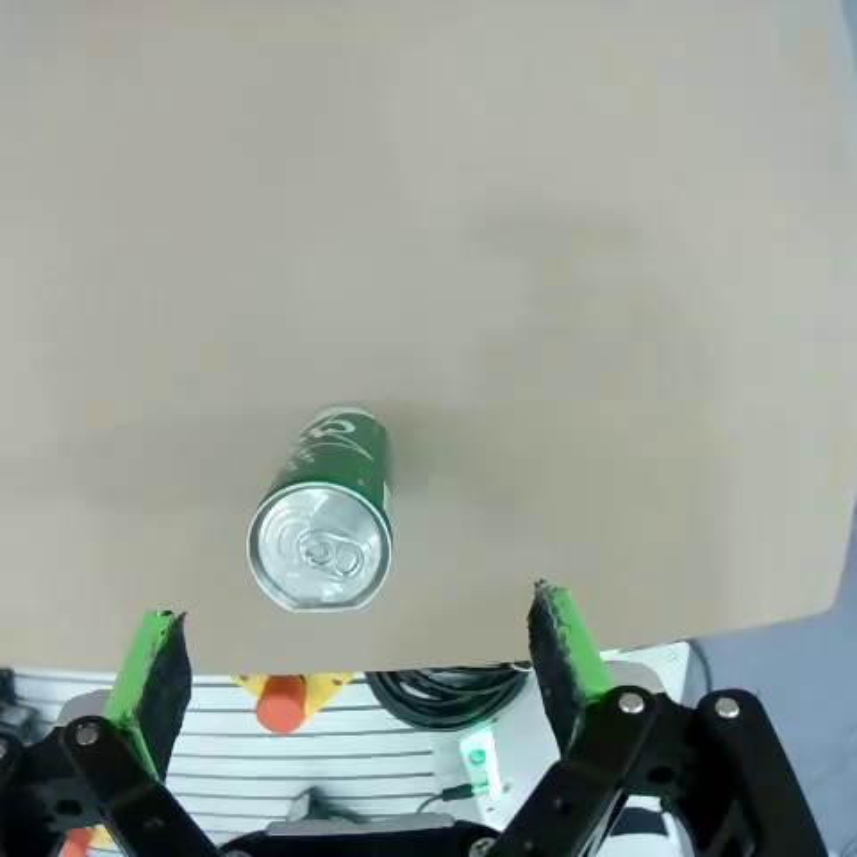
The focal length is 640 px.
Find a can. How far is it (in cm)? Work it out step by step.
Location: (322, 522)
Opposite edges: (259, 508), (388, 508)
Size in pixels = 388 - 259 = 129 px
Actual size ≈ 4.5 cm
Depth = focal length · actual size / size in pixels = 640 · 4.5 / 129 = 22.3 cm
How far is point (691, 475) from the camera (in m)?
0.354
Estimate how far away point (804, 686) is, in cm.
139.1
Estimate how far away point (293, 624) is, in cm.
38.6
